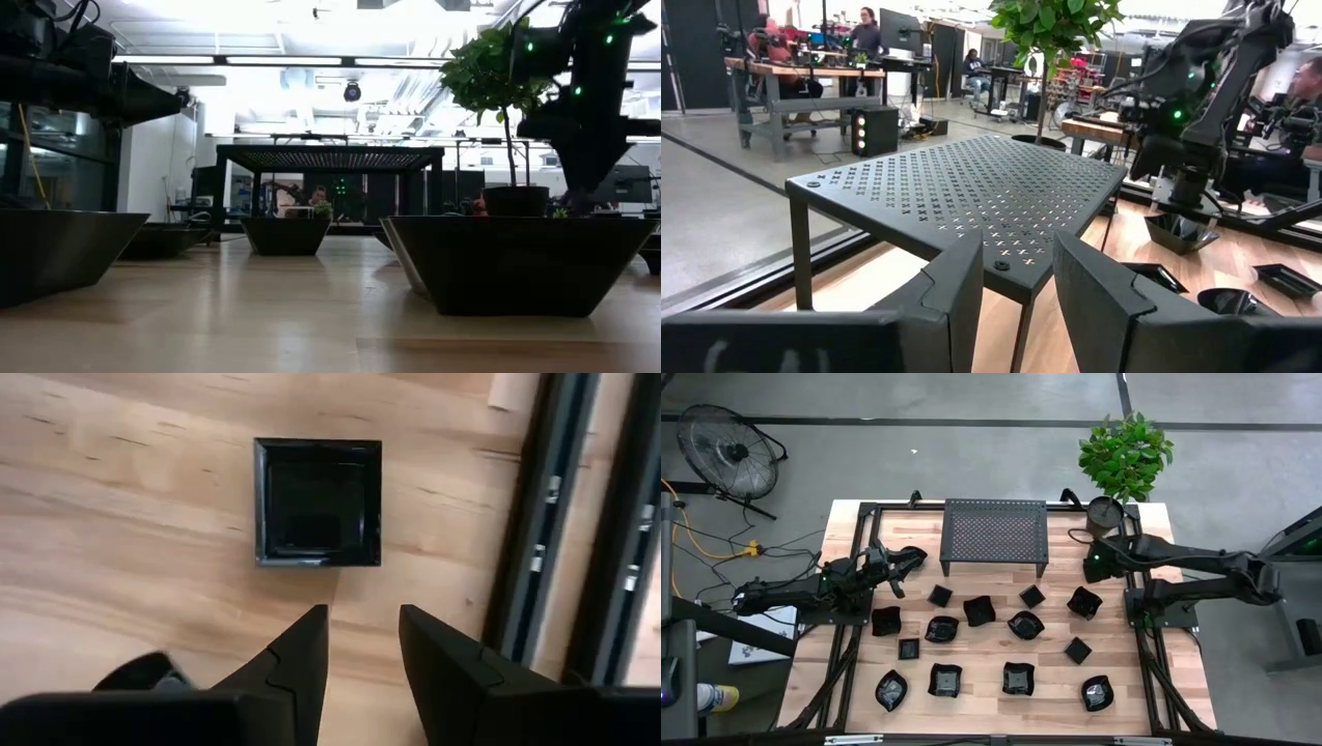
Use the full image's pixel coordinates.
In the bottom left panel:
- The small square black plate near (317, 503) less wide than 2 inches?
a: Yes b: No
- b
